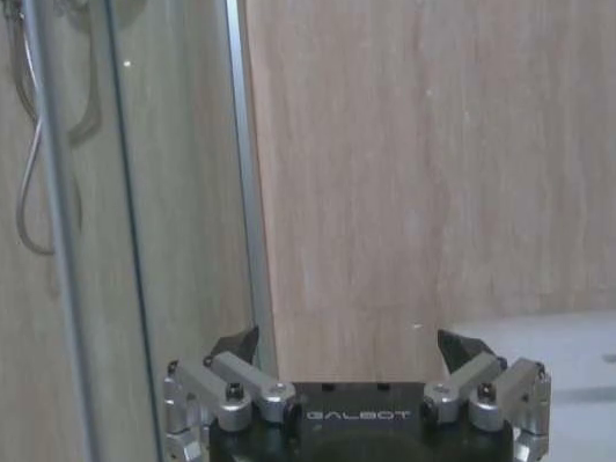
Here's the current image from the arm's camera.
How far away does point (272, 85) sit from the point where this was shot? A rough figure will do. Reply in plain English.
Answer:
82 cm from the camera.
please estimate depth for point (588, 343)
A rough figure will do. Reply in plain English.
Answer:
I'd estimate 55 cm.
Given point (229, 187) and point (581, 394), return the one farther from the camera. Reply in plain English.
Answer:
Point (229, 187) sits farther back.
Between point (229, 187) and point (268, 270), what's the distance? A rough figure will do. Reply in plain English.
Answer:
~17 cm
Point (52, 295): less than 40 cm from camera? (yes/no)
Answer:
No.
